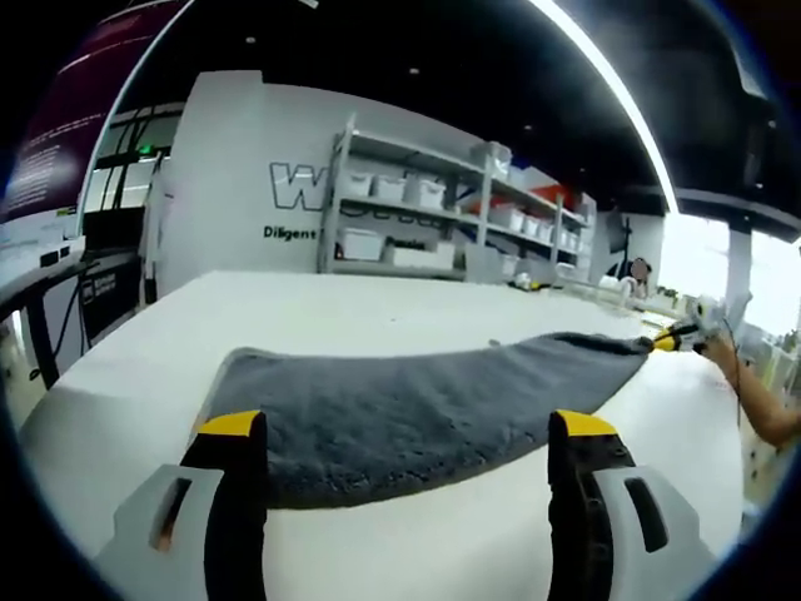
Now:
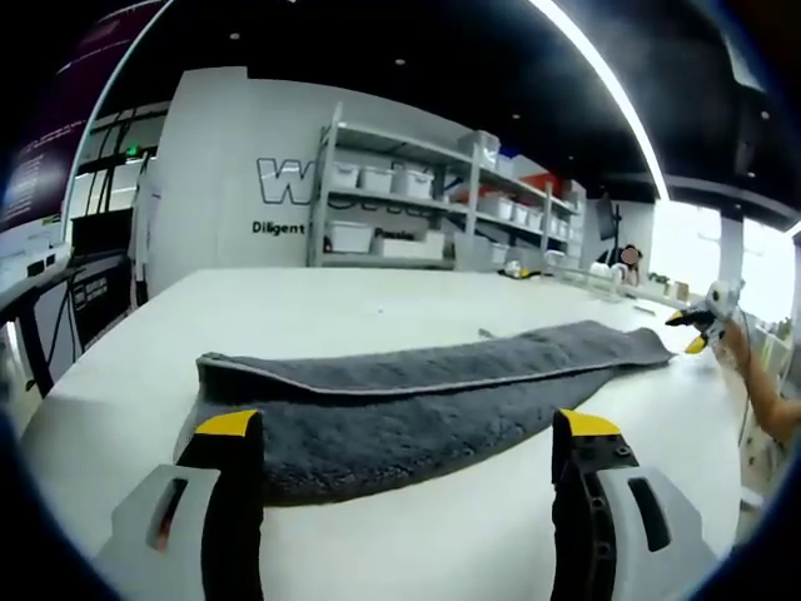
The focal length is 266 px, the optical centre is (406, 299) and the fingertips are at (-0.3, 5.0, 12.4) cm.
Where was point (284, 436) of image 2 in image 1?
[298, 439]
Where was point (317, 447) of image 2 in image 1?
[331, 451]
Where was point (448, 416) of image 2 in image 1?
[461, 424]
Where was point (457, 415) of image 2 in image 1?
[469, 423]
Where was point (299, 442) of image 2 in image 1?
[314, 446]
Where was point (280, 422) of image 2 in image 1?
[294, 425]
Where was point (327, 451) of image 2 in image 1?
[341, 455]
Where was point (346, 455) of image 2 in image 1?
[359, 460]
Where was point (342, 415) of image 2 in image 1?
[356, 420]
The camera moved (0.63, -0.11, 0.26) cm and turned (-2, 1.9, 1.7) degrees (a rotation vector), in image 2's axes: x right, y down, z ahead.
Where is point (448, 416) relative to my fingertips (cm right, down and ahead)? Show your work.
Same point in image 1: (461, 424)
Lens distortion: small
Without the rotation = (461, 424) rotated by (2, -1.9, -1.7) degrees = (455, 411)
Shift in x = 455 − 448 = 7 px, too small to triangulate
Estimated depth ≈ 18.6 cm
Right of the camera ≈ 3.2 cm
Down from the camera ≈ 8.8 cm
Offset = (right, down, depth) − fingertips = (3.2, 8.8, 18.6) − (-0.3, 5.0, 12.4) = (3.5, 3.8, 6.2) cm
Between the fingers? no
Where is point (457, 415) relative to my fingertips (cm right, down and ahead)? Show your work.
Same point in image 1: (469, 423)
Lens distortion: small
Without the rotation = (469, 423) rotated by (2, -1.9, -1.7) degrees = (462, 409)
Shift in y = 409 − 415 = -6 px, too small to triangulate
Estimated depth ≈ 18.8 cm
Right of the camera ≈ 3.9 cm
Down from the camera ≈ 8.9 cm
Offset = (right, down, depth) − fingertips = (3.9, 8.9, 18.8) − (-0.3, 5.0, 12.4) = (4.2, 3.9, 6.4) cm
Between the fingers? no
